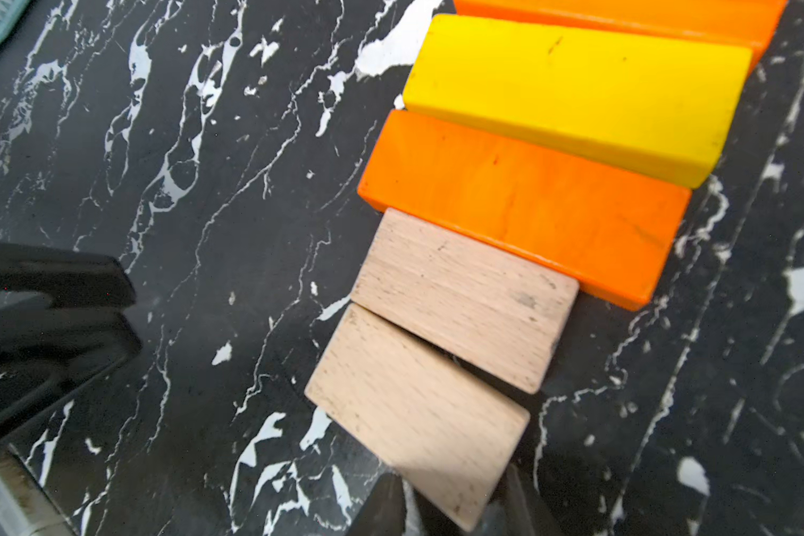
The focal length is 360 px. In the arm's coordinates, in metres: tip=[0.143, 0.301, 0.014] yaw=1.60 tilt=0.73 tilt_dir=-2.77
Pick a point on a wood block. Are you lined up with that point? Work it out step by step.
Wood block: pixel (425, 415)
Going straight down, the gripper lands at: (456, 489)
Error right in the image ≈ -0.005 m
Error up in the image ≈ 0.019 m
Image right, in the arm's axes = (cos(yaw), sin(yaw)) = (cos(1.60), sin(1.60)) = (-0.029, 1.000)
Image up, in the arm's axes = (-sin(yaw), cos(yaw)) = (-1.000, -0.029)
Move = error right × image right + error up × image up = -0.005 × (-0.029, 1.000) + 0.019 × (-1.000, -0.029) = (-0.019, -0.006) m
Goal = tip + move = (0.143, 0.301) + (-0.019, -0.006) = (0.124, 0.295) m
Distance to move = √((-0.019)² + (-0.006)²) = 0.01992 m
Lined up (within 0.02 m)? 0.01992 < 0.02, so yes
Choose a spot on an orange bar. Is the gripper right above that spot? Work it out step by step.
Orange bar: pixel (581, 216)
Going straight down, the gripper lands at: (456, 489)
Error right in the image ≈ 0.035 m
Error up in the image ≈ 0.066 m
Image right, in the arm's axes = (cos(yaw), sin(yaw)) = (cos(1.60), sin(1.60)) = (-0.029, 1.000)
Image up, in the arm's axes = (-sin(yaw), cos(yaw)) = (-1.000, -0.029)
Move = error right × image right + error up × image up = 0.035 × (-0.029, 1.000) + 0.066 × (-1.000, -0.029) = (-0.067, 0.033) m
Goal = tip + move = (0.143, 0.301) + (-0.067, 0.033) = (0.076, 0.334) m
Distance to move = √((-0.067)² + 0.033²) = 0.075 m
Lined up (within 0.02 m)? 0.075 ≥ 0.02, so no
